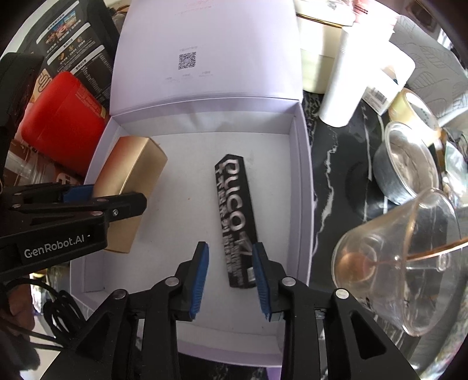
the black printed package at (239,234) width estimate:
30 mm.
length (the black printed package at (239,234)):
124 mm.
